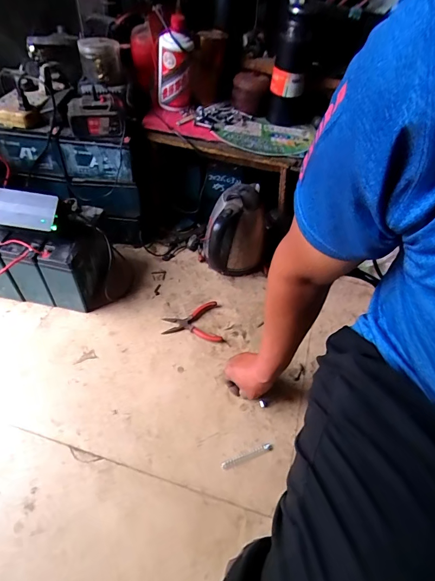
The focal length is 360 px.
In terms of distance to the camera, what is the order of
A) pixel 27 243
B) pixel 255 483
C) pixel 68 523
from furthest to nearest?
pixel 27 243
pixel 255 483
pixel 68 523

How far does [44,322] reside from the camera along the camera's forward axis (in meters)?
0.816

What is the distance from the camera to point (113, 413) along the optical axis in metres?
0.701

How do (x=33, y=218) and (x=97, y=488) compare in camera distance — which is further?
(x=33, y=218)

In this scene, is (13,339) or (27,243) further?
(13,339)

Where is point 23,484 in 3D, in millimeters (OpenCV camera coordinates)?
(-335, 333, 615)

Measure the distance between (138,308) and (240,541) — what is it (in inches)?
20.40

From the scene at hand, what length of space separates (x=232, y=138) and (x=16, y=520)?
0.865 metres

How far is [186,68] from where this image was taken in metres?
0.855

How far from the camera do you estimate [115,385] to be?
0.738 metres

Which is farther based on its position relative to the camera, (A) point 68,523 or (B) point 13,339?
(B) point 13,339

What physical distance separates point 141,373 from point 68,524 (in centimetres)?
28.5

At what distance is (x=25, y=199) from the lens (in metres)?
0.703

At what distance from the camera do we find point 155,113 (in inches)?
34.92

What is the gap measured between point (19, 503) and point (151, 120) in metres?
0.818

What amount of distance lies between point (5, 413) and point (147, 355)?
0.288 meters

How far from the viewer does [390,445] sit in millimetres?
266

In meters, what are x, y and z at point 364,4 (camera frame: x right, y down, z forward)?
(0.337, -0.655, 0.817)

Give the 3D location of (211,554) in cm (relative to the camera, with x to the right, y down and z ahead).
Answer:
(-0.9, 42.8, 58.1)

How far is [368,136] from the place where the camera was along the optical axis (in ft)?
0.684

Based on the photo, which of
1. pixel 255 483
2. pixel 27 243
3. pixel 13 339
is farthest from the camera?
pixel 13 339

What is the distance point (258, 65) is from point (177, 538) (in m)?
1.066

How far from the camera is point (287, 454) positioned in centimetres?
68.1
